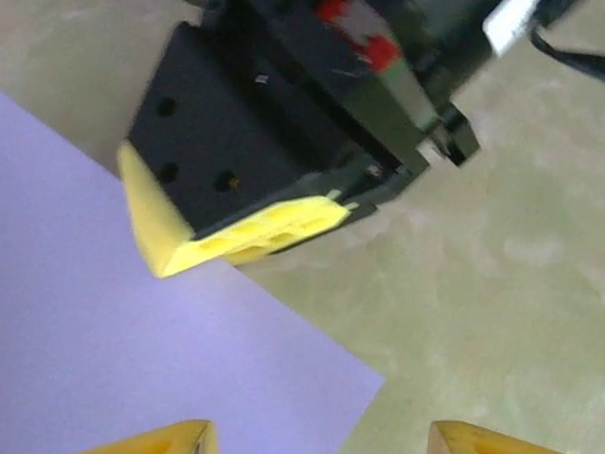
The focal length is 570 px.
Query: left or right to line up w/ the paper located at [22, 343]? Tell me briefly.
Result: Looks like left.
